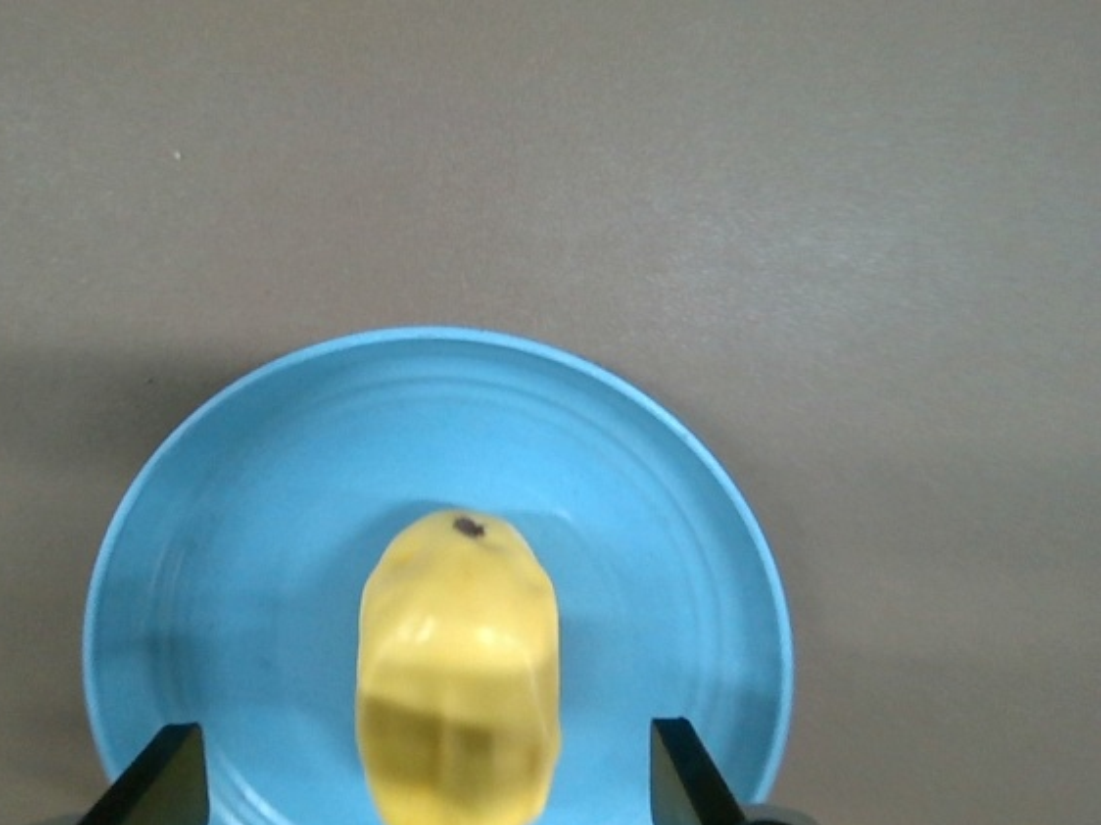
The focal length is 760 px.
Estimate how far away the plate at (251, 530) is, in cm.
20.6
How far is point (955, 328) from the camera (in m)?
0.208
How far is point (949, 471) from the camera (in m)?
0.214
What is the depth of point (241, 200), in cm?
20.9
